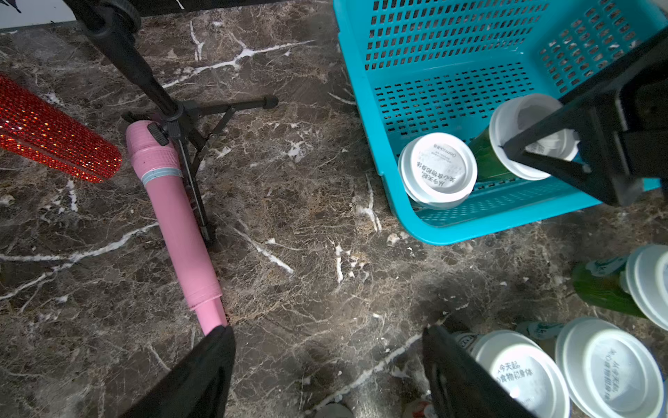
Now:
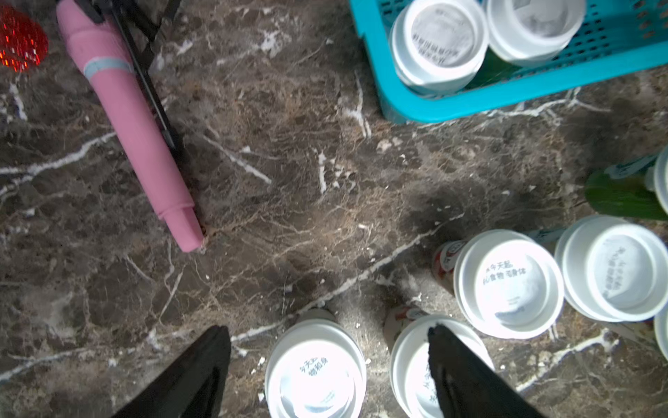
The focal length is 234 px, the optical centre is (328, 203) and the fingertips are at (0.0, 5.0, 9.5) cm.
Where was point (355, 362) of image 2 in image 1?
out of view
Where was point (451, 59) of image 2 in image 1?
[448, 183]
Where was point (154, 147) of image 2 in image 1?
[193, 242]
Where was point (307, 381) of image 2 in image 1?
out of view
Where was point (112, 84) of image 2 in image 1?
[164, 187]
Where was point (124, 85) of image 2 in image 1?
[173, 188]
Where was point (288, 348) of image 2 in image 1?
out of view
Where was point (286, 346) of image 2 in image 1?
out of view
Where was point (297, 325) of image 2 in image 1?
out of view
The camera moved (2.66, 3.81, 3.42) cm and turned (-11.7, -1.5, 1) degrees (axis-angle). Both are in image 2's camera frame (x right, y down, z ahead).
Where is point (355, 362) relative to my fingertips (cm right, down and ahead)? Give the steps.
In image 1: out of view, so can't triangulate
Estimated depth ~ 15.8 cm
Right of the camera ~ 1.8 cm
Down from the camera ~ 10.0 cm
From the fingertips = (right, down, depth) - fingertips = (1.8, 10.0, 15.8) - (0.0, 5.0, 9.5) = (1.8, 5.0, 6.3) cm
Is that point where the fingertips would close? no
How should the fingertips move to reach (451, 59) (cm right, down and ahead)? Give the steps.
In image 1: (448, 183)
Lens distortion: small, but non-square pixels can throw off triangulation
Estimated depth ~ 17.7 cm
Right of the camera ~ 9.3 cm
Down from the camera ~ -10.2 cm
From the fingertips = (right, down, depth) - fingertips = (9.3, -10.2, 17.7) - (0.0, 5.0, 9.5) = (9.3, -15.2, 8.2) cm
Is that point where the fingertips would close? no
